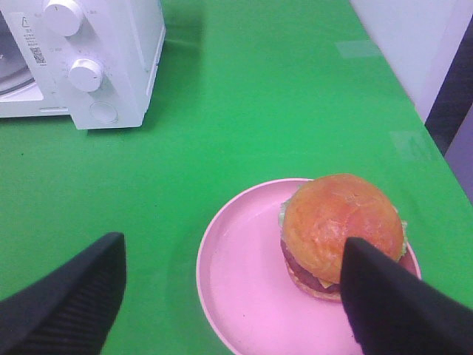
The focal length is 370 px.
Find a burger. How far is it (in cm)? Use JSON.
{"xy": [335, 207], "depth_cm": 30.3}
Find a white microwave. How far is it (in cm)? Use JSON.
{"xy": [79, 58], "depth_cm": 43.8}
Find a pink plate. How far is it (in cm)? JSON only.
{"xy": [260, 314], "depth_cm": 34.3}
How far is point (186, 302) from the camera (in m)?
0.358
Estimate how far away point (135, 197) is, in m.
0.449
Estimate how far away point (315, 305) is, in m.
0.346
